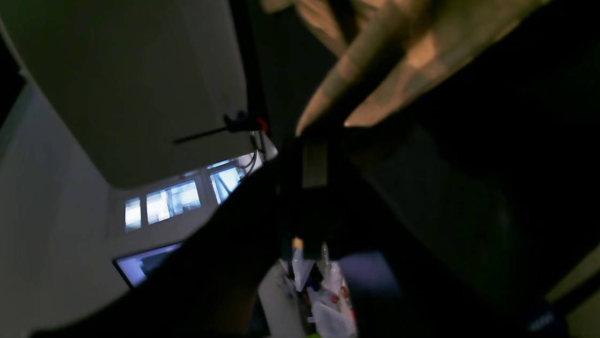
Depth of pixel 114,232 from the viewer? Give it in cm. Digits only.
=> 236.2
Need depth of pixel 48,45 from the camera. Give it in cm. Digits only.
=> 63.3
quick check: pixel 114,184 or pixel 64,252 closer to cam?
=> pixel 114,184
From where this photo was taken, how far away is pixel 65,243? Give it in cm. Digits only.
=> 212.3
